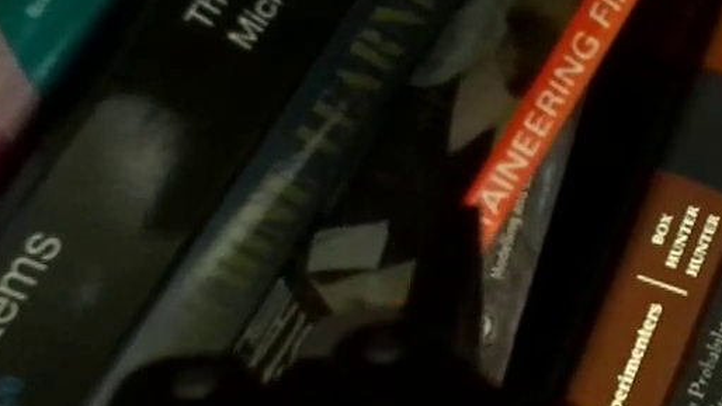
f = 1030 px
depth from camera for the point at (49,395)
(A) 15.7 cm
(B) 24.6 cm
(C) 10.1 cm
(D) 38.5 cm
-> (B) 24.6 cm
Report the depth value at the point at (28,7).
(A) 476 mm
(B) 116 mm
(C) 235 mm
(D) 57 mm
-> (C) 235 mm
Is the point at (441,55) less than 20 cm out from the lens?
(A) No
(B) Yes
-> (A) No
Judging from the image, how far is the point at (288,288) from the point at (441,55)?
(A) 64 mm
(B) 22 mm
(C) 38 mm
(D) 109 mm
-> (A) 64 mm
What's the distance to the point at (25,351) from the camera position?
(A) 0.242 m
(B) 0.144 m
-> (A) 0.242 m
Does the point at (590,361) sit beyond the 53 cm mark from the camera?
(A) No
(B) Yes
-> (A) No
